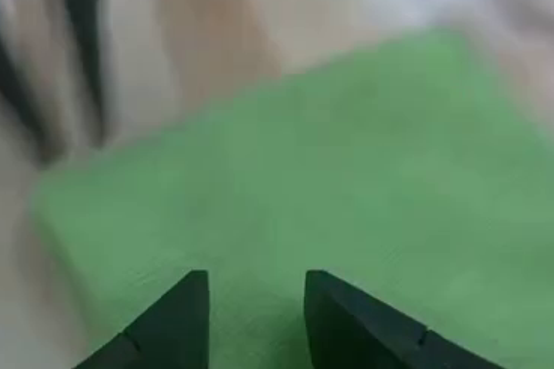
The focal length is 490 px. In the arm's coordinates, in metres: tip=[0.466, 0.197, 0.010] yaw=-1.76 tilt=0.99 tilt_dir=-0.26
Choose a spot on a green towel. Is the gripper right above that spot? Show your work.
Green towel: at (375, 170)
Where the gripper would land: (241, 324)
Offset right in the picture ≈ 0.049 m
Offset up in the picture ≈ 0.057 m
Picture right, in the arm's axes = (cos(yaw), sin(yaw)) = (cos(-1.76), sin(-1.76)) = (-0.188, -0.982)
Picture up, in the arm's axes = (-sin(yaw), cos(yaw)) = (0.982, -0.188)
Move = offset right × picture right + offset up × picture up = 0.049 × (-0.188, -0.982) + 0.057 × (0.982, -0.188) = (0.047, -0.059) m
New position = tip + move = (0.466, 0.197) + (0.047, -0.059) = (0.513, 0.138) m
Length of the move = √(0.047² + (-0.059)²) = 0.075 m
Lined up (within 0.02 m)? 0.075 ≥ 0.02, so no
